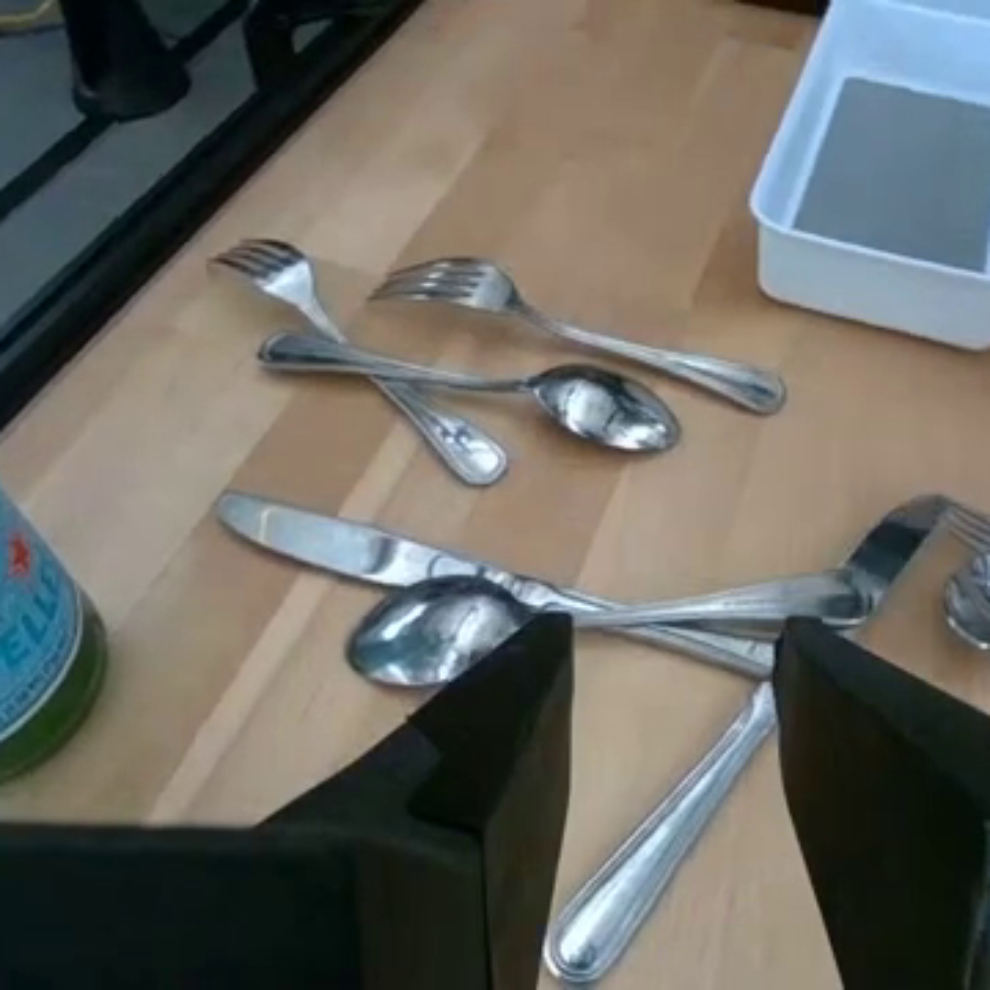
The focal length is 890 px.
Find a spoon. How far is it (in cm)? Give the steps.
Pixel: (598, 402)
Edge pixels: (280, 333), (677, 424)
Apparent size = √((677 - 280)² + (424 - 333)²) = 407 px
Physical size ≈ 17.6 cm
Distance = focal length · physical size / apparent size = 890 · 17.6 / 407 = 38.5 cm
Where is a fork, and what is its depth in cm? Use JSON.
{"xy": [468, 284], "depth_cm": 39.0}
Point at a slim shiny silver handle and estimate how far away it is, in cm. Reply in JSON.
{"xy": [598, 922], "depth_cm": 25.4}
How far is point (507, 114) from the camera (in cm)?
50.4
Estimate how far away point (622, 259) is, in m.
0.431
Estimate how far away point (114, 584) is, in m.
0.317
